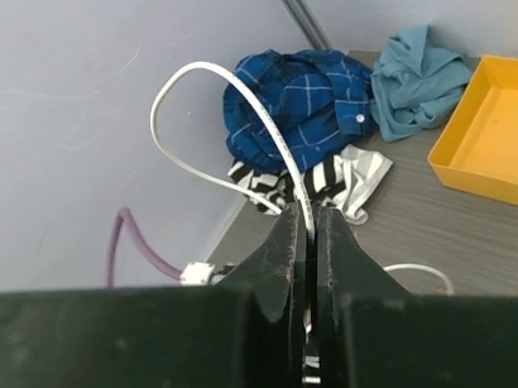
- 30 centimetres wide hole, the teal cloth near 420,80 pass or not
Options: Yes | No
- Yes
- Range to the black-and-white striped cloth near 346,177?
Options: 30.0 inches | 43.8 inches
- 30.0 inches
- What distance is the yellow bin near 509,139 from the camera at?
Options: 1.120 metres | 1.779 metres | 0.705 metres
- 0.705 metres
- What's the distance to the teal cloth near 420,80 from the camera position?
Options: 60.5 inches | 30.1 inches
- 30.1 inches
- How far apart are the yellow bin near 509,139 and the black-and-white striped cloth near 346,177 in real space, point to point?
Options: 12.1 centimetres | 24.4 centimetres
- 24.4 centimetres
